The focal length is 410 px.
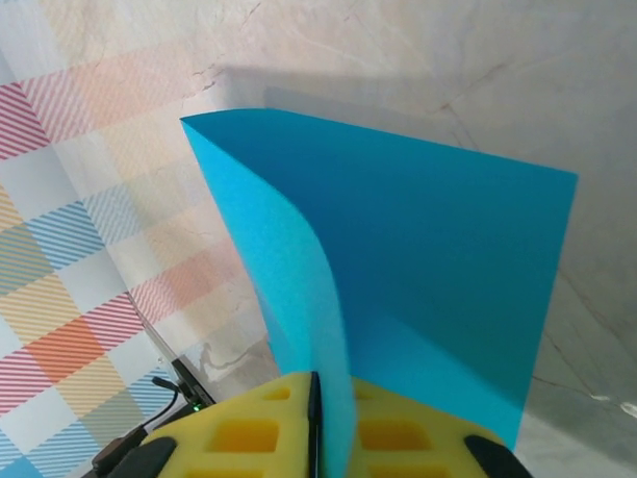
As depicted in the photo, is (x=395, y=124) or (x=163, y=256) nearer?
(x=395, y=124)

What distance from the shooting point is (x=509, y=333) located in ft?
0.244

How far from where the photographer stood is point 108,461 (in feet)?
1.342

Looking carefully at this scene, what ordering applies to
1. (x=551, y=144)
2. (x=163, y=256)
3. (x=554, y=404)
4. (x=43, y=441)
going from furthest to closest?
(x=43, y=441), (x=163, y=256), (x=554, y=404), (x=551, y=144)

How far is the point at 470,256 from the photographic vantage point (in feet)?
0.233

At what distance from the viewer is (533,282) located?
2.61 inches

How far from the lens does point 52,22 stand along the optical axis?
0.225 m

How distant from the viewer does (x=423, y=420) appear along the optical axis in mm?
68

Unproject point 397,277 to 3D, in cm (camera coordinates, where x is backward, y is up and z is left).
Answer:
(-8.3, -0.8, -1.6)

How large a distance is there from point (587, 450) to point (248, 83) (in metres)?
0.108

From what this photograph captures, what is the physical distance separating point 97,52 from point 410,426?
0.677 feet

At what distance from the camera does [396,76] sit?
69 mm

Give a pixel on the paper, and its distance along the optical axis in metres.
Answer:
(431, 269), 0.078 metres

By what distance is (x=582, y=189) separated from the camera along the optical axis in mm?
55

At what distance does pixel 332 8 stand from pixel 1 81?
24.54 inches

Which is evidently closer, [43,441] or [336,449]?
[336,449]

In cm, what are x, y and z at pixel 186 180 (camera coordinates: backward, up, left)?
(-17.6, 2.5, 5.7)

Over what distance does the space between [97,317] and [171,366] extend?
0.653ft
